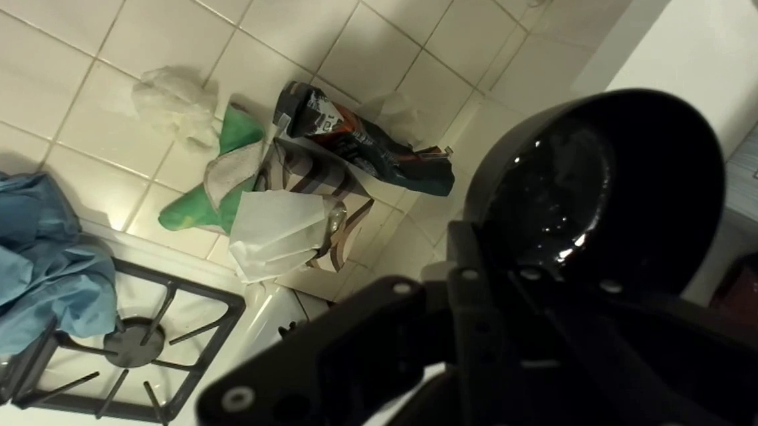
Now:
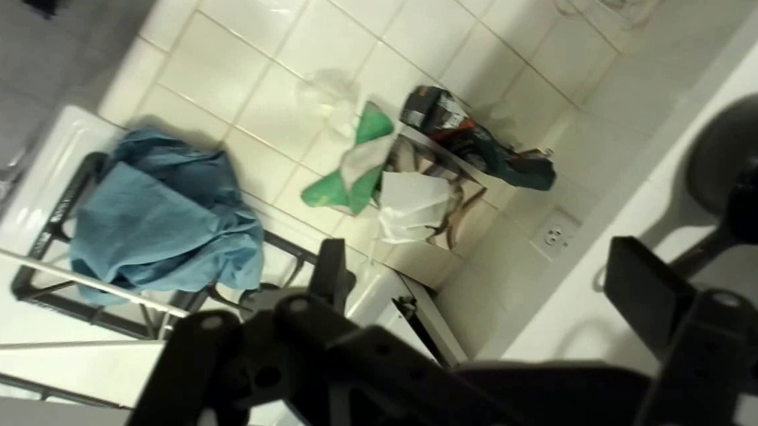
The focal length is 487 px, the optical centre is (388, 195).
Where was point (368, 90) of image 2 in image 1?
[229, 89]
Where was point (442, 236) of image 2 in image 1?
[326, 257]
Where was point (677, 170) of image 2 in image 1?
hidden
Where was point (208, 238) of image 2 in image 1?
[22, 290]
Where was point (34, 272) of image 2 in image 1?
out of view
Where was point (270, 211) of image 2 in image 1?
[122, 238]
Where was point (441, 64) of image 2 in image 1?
[319, 54]
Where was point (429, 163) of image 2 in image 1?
[298, 178]
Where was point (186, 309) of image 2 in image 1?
[31, 364]
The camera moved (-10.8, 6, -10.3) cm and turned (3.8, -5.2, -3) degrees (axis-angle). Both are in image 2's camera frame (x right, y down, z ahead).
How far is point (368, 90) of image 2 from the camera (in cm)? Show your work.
In image 1: (229, 89)
Lens distortion: small
Without the rotation = (229, 89) rotated by (-3.8, 5.2, 3) degrees = (283, 118)
Disparity in x = 283 - 368 = -85 px
Pixels from centre = 283 - 388 = -105 px
Depth = (focal length * move right - pixels from centre * move ahead) / disparity = (487 * (-10.8) - (-105) * (-10.3)) / (-85) = (-5259.6 - 1081.5) / (-85) = -6341.1 / (-85) = 74.6 cm
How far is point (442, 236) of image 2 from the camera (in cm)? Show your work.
In image 1: (326, 257)
Lens distortion: small
Without the rotation = (326, 257) rotated by (-3.8, 5.2, 3) degrees = (366, 287)
Disparity in x = 366 - 442 = -76 px
Pixels from centre = 366 - 388 = -22 px
Depth = (focal length * move right - pixels from centre * move ahead) / disparity = (487 * (-10.8) - (-22) * (-10.3)) / (-76) = (-5259.6 - 226.6) / (-76) = -5486.2 / (-76) = 72.2 cm
